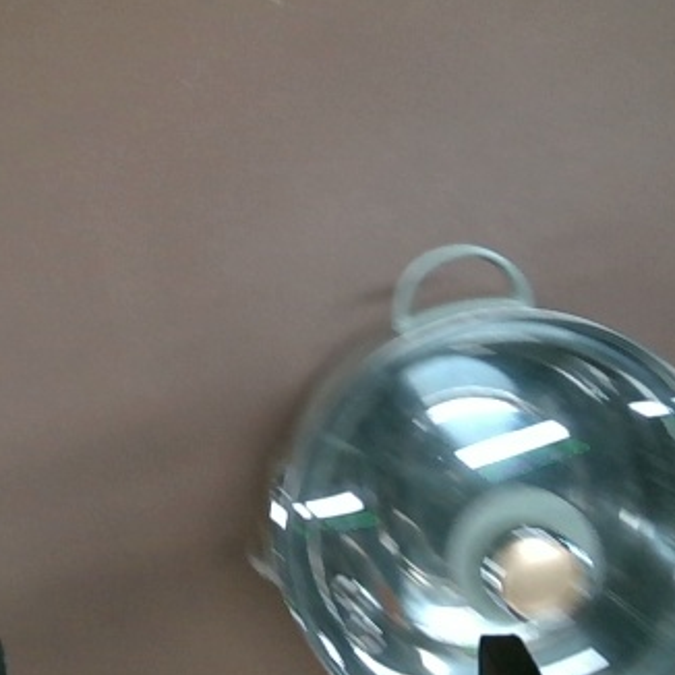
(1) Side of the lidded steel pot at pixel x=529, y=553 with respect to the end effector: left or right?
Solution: right
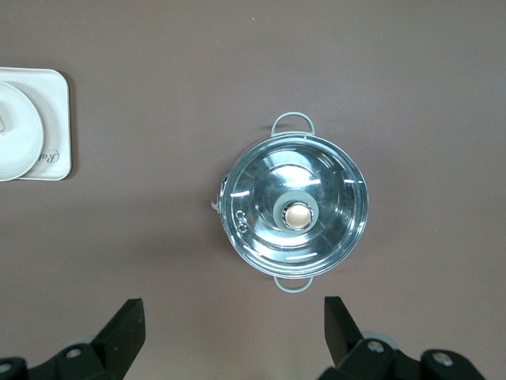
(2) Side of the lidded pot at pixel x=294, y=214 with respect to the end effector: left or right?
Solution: right
